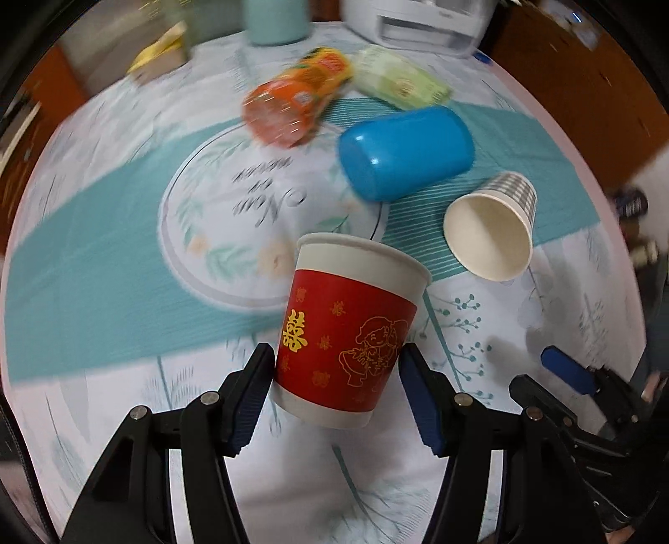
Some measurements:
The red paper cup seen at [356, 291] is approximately 0.052m in width.
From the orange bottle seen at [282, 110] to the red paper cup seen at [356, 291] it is 0.162m.
